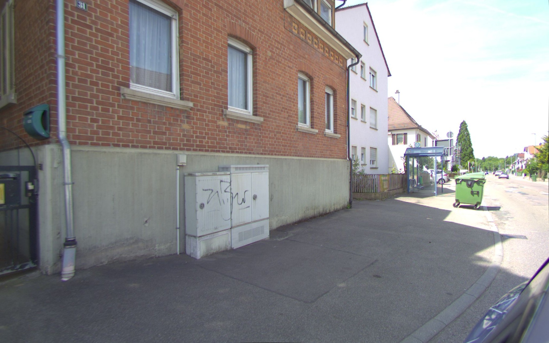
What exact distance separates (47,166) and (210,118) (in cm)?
262

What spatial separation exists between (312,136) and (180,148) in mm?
4579

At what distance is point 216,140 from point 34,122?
8.93 ft

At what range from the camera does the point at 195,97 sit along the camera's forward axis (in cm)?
501

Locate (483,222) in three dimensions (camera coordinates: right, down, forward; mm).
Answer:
(6538, 1611, 8744)

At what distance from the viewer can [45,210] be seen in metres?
3.26

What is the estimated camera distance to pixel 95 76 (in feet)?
12.1

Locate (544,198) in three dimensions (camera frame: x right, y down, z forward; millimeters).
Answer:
(14185, 1498, 14699)

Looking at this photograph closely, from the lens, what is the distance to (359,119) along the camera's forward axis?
677 inches

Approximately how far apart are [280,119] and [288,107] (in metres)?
0.54

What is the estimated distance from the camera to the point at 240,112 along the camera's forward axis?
6.14m

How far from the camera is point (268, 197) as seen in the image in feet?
21.4

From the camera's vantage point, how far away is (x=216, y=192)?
4763 millimetres

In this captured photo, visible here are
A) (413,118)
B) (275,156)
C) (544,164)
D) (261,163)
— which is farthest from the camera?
(544,164)

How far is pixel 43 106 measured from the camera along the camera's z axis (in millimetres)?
3272

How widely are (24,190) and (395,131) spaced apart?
39.8 metres

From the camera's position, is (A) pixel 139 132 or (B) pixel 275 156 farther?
(B) pixel 275 156

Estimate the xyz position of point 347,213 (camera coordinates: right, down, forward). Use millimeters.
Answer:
(2519, 1419, 9337)

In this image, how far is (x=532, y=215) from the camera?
9.71 meters

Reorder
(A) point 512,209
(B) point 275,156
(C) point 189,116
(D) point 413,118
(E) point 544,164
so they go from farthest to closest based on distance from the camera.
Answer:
(E) point 544,164
(D) point 413,118
(A) point 512,209
(B) point 275,156
(C) point 189,116

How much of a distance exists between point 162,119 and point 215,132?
1100 mm

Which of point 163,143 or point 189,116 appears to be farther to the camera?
point 189,116
